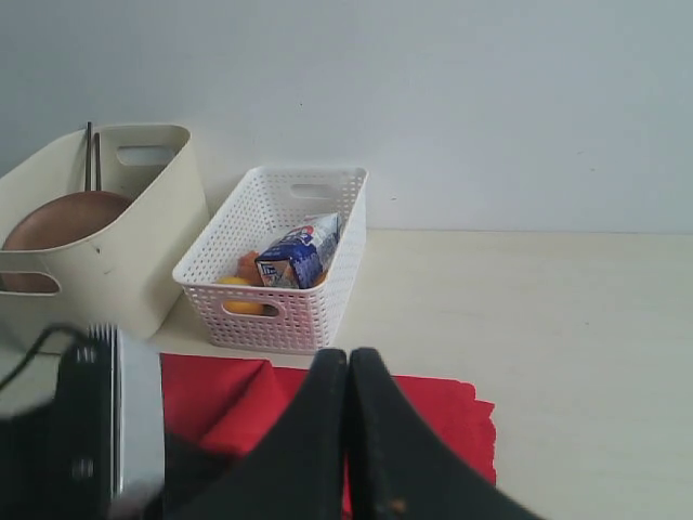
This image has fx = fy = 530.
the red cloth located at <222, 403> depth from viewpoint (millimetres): 454
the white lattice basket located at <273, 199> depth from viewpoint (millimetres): 652
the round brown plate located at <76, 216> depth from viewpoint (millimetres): 572
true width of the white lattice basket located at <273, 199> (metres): 0.183
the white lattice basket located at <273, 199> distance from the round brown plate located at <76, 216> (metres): 0.215
